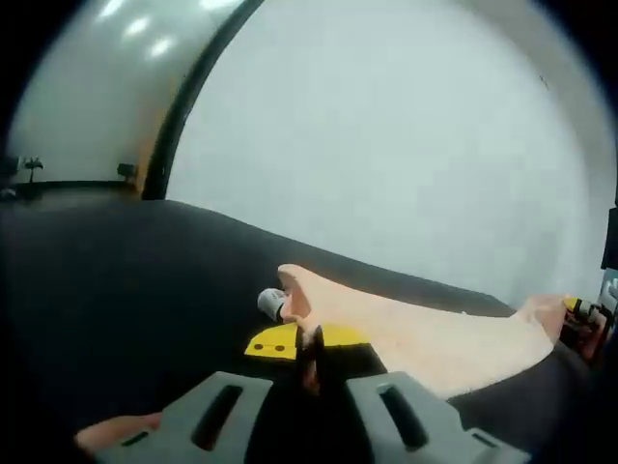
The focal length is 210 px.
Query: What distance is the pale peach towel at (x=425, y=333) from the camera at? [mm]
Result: In camera coordinates, the pale peach towel at (x=425, y=333) has a depth of 179 mm.
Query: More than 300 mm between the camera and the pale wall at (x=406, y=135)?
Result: yes
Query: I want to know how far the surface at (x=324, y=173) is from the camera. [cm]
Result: The distance between the lens and the surface at (x=324, y=173) is 50.9 cm.
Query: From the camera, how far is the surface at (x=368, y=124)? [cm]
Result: The surface at (x=368, y=124) lies at roughly 48.5 cm from the camera.
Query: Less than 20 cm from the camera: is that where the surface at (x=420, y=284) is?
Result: no
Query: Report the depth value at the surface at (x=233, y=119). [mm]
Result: Measured from the camera, the surface at (x=233, y=119) is 485 mm away.
